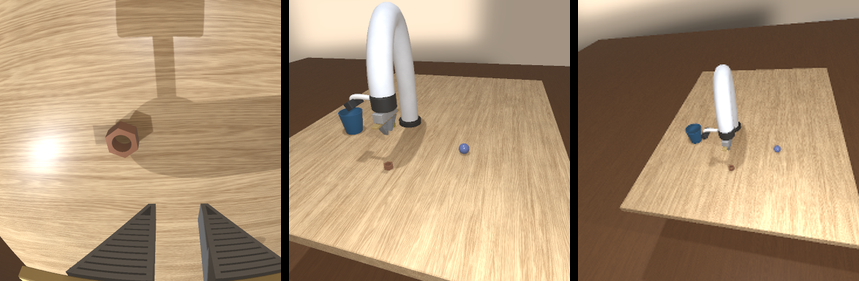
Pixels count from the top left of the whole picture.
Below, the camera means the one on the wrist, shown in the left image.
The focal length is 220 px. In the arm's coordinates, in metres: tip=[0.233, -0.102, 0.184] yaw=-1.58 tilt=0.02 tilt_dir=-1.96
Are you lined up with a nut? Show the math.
Nut: pixel (122, 147)
Going straight down, the gripper lands at: (170, 124)
Gap right in the picture: about -0.042 m
Gap up in the picture: about -0.019 m
Picture right, in the arm's axes = (cos(yaw), sin(yaw)) = (cos(-1.58), sin(-1.58)) = (-0.009, -1.000)
Picture up, in the arm's axes = (-sin(yaw), cos(yaw)) = (1.000, -0.009)
Move = gap right * picture right + gap up * picture up = -0.042 * (-0.009, -1.000) + (-0.019) * (1.000, -0.009) = (-0.019, 0.042) m
Target = tip + move = (0.233, -0.102) + (-0.019, 0.042) = (0.214, -0.060) m
Distance to move = sqrt((-0.019)^2 + 0.042^2) = 0.046 m
Lined up (within 0.02 m)? 0.046 >= 0.02, so no
